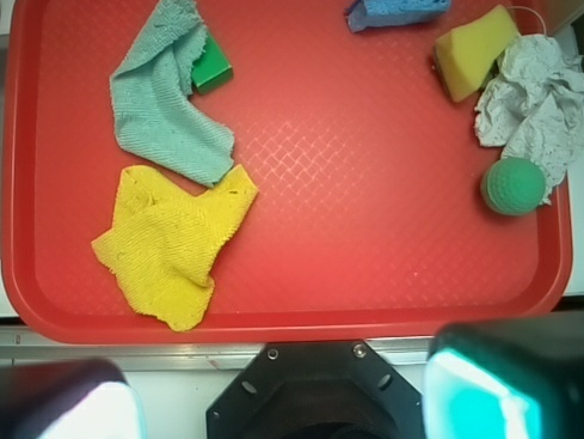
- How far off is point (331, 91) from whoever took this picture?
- ~30.6 cm
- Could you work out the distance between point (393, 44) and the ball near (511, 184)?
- ~14.0 cm
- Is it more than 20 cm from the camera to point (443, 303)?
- Yes
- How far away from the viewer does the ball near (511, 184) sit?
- ~26.7 cm
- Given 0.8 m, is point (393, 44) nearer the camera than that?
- Yes
